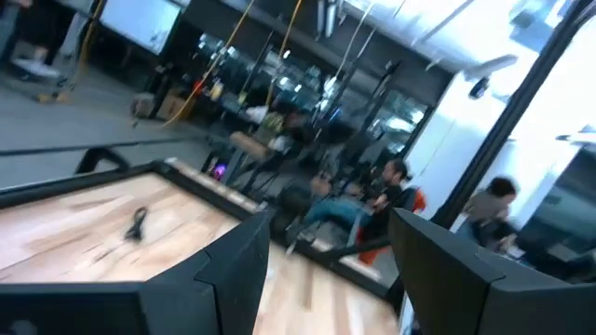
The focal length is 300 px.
distance camera point column 294, row 71
(Unit: m) Format: JSON
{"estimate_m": 4.73}
checking depth order, point column 216, row 168 or point column 324, row 64 nearer the camera? Format: JSON
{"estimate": "point column 216, row 168"}
Depth estimate for point column 2, row 108, please. (Unit: m) Format: JSON
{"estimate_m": 2.65}
Camera-to-point column 201, row 46 range (m)? Format: JSON
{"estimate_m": 4.69}
Please tell me whether point column 514, row 78 or point column 75, row 118 is farther from the camera. Format: JSON
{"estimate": "point column 514, row 78"}
Point column 294, row 71 from point column 324, row 64, distance (m)? Format: JSON
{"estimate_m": 0.48}
